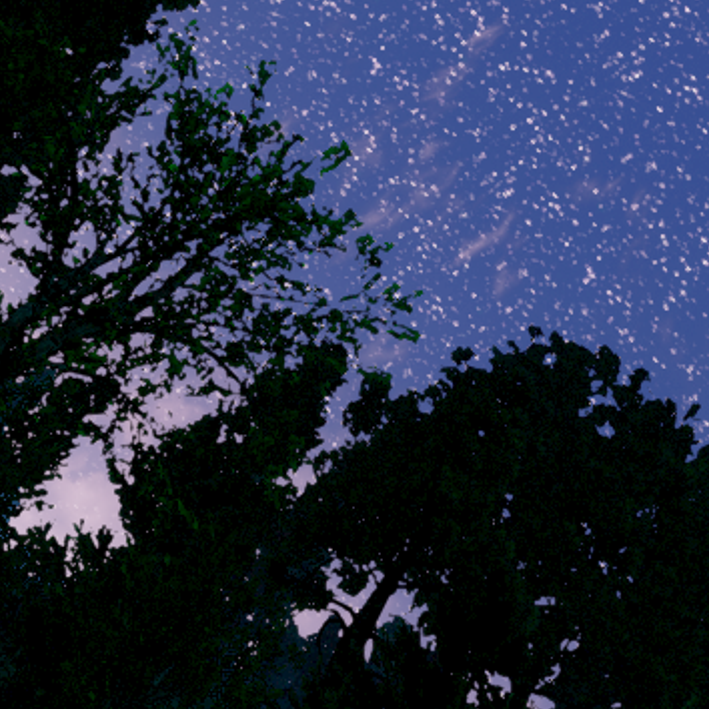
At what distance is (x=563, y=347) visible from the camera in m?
61.6

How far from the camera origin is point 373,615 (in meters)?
21.7

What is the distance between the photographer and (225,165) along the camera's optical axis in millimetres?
15729

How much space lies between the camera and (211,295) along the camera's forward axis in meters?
17.3

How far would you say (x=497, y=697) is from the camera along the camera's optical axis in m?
44.4

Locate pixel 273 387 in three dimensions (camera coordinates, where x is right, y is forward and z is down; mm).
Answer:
(-3262, 25648, 1148)

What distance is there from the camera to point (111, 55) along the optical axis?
3115 cm

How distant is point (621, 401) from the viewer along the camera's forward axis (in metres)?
50.9

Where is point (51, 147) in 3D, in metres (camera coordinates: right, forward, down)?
(-8.30, 16.47, -5.69)

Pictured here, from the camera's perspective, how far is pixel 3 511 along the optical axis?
151 feet

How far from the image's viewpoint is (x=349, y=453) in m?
24.3
